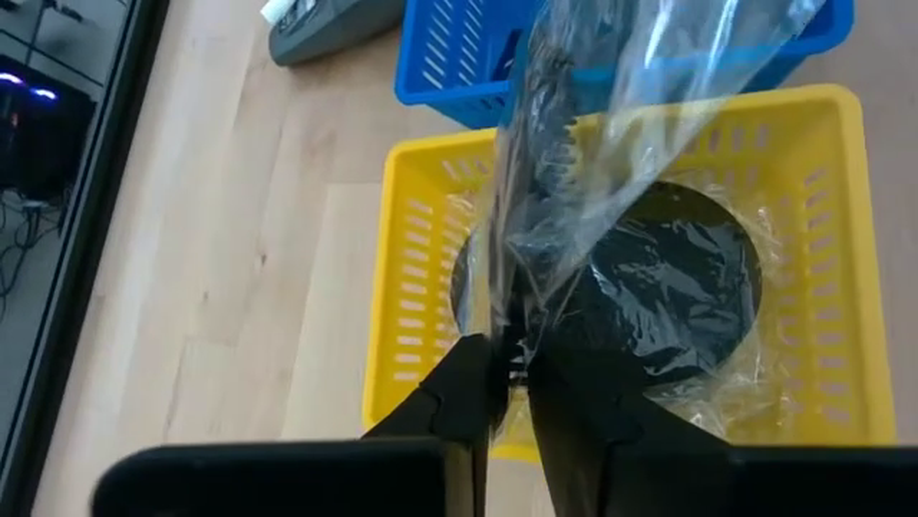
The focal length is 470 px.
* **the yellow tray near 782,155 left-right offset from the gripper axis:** Right: 0.094 m.
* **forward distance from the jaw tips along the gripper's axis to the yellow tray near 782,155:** 0.057 m.
